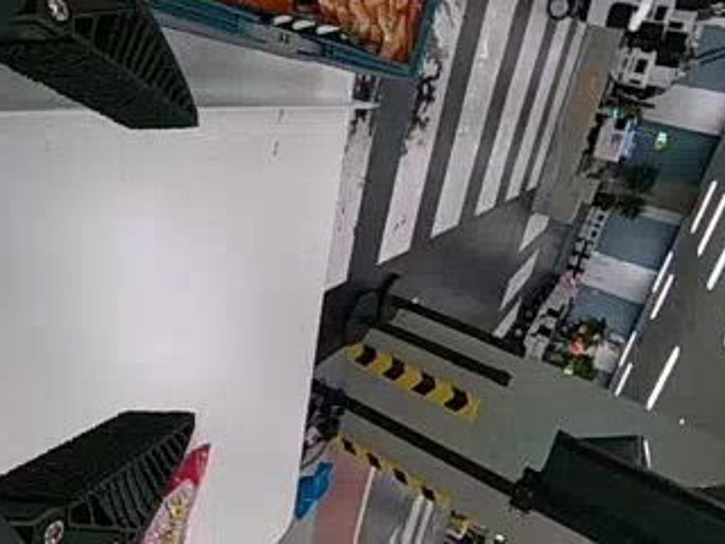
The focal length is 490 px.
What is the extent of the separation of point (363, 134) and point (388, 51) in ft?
6.00

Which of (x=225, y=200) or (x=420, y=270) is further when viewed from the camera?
(x=420, y=270)

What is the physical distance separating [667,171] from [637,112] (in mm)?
5849

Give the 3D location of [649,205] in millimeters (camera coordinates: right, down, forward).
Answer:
(8081, -1887, 13484)

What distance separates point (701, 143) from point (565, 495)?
1435.7 cm

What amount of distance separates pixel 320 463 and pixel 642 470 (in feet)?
6.36

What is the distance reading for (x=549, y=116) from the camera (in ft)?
17.36

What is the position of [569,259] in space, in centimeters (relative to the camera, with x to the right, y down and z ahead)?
(615.5, -36.9, 1434.5)

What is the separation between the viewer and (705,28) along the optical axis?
11638 mm

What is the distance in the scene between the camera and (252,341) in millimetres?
639

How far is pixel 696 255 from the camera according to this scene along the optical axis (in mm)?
9372

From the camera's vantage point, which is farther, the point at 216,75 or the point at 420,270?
the point at 420,270

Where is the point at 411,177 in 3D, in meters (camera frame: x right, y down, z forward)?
(0.275, -0.530, 2.759)

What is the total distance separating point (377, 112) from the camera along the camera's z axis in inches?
85.99

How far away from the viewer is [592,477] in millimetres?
1612

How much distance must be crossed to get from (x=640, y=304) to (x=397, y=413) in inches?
541.03

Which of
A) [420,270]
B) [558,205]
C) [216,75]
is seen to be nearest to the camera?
[216,75]

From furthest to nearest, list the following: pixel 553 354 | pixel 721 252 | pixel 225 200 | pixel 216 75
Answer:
pixel 553 354 → pixel 721 252 → pixel 225 200 → pixel 216 75

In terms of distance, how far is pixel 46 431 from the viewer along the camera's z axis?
0.42m

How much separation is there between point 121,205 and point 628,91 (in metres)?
10.12

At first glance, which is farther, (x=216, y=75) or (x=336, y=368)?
(x=336, y=368)

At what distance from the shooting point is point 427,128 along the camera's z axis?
269.7 cm

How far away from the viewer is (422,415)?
103.33 inches
